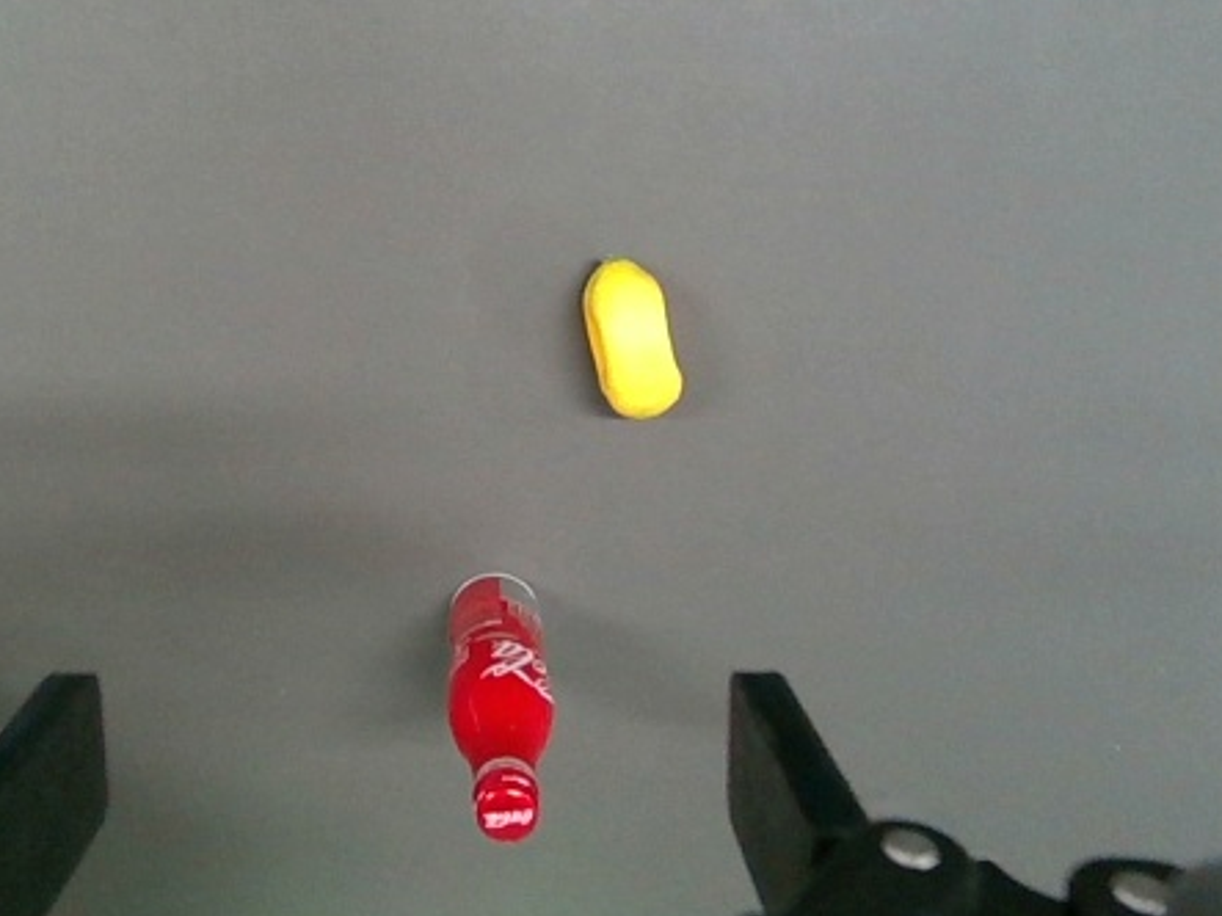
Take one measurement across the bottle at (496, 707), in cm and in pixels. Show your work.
Real size ≈ 4.9 cm
Endpoints: (451, 707), (553, 707)
Apparent size = 553 - 451 = 102 px
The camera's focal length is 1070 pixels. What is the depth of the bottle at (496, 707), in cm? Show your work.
Distance = focal length · real size / apparent size = 1070 · 4.9 / 102 = 51.4 cm
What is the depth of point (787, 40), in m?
0.574
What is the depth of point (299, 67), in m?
0.568
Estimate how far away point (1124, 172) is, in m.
0.594
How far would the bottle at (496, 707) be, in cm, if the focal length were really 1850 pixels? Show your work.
Distance = focal length · real size / apparent size = 1850 · 4.9 / 102 = 88.9 cm
